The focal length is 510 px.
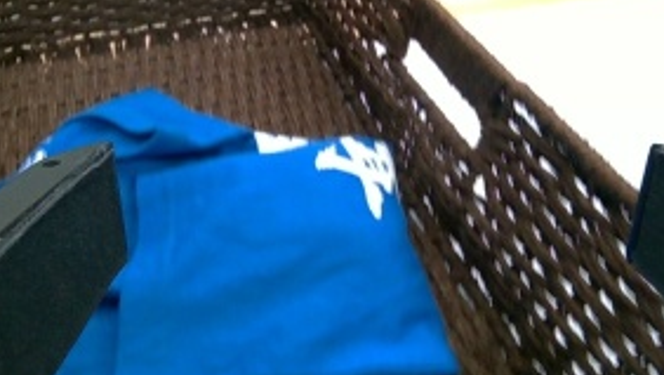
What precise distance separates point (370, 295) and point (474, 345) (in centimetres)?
6.5

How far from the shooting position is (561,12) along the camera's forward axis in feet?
1.664

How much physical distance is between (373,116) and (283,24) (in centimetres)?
12.6

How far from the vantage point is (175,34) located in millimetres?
377

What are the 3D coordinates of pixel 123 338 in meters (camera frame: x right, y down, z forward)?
(-0.084, 0.061, 0.209)

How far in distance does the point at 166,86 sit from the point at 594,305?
0.933ft

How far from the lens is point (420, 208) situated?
0.309m

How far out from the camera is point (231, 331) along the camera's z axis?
8.74 inches

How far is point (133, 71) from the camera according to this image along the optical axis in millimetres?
351

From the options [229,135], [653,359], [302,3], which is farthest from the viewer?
[302,3]

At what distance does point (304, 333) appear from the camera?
0.735 ft

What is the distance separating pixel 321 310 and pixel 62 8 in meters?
0.270

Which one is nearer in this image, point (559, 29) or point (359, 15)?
point (359, 15)

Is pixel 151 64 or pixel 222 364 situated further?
pixel 151 64

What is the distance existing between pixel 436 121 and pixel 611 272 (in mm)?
117

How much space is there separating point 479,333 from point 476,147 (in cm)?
9.4

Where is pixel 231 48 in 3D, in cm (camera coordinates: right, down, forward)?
(-7.6, -10.6, 38.0)

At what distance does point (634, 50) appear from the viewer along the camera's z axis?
0.477 metres

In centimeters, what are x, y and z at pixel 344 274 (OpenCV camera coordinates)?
(0.6, 4.0, 24.0)

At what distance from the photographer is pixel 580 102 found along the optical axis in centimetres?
41.1

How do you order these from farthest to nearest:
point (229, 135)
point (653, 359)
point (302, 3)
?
point (302, 3) > point (229, 135) > point (653, 359)

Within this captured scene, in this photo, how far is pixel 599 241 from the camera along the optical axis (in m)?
0.208

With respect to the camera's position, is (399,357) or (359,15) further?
(359,15)
